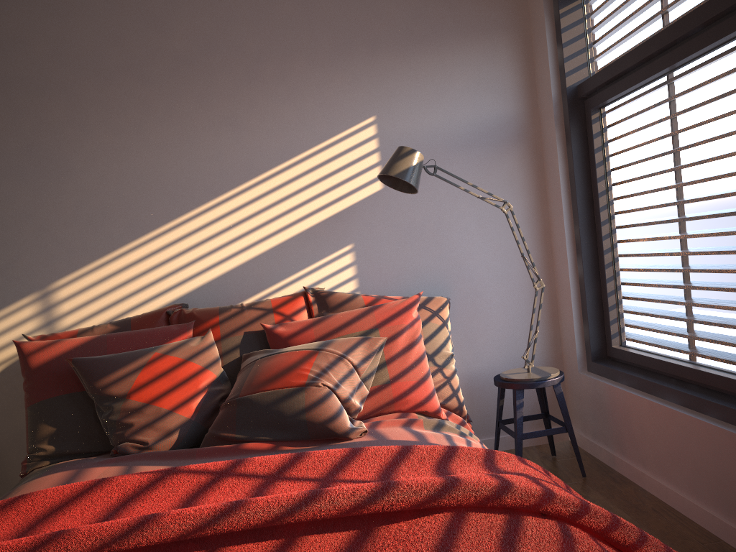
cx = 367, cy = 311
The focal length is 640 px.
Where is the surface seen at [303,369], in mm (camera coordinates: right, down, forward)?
(-241, 217, 2382)

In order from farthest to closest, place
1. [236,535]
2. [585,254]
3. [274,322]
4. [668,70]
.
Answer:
1. [585,254]
2. [274,322]
3. [668,70]
4. [236,535]

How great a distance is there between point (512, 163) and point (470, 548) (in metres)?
2.51

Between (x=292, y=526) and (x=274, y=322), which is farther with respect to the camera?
(x=274, y=322)

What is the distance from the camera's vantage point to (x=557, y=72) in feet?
10.5

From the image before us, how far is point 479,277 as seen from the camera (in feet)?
11.3

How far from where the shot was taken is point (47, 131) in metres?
3.15

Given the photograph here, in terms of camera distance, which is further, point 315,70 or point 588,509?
point 315,70

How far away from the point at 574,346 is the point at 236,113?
2.12 meters

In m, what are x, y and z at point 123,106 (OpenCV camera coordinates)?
(-1.22, -1.02, 3.18)

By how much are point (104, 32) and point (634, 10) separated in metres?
2.47

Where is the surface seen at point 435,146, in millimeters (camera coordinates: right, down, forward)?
(358, -864, 3354)

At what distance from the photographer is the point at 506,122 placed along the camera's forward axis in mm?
3386

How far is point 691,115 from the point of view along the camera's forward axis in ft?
7.93

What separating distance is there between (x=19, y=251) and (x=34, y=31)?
1.08m

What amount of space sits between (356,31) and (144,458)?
233 cm

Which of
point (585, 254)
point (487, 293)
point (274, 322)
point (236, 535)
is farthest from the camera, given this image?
point (487, 293)

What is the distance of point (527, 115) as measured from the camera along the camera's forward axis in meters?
3.39

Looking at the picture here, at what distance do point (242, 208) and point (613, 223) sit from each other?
185 cm

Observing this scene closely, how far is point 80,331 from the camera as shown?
9.84ft

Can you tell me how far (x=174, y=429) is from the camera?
2.40m

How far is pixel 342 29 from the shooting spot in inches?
128

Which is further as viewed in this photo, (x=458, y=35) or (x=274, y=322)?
(x=458, y=35)
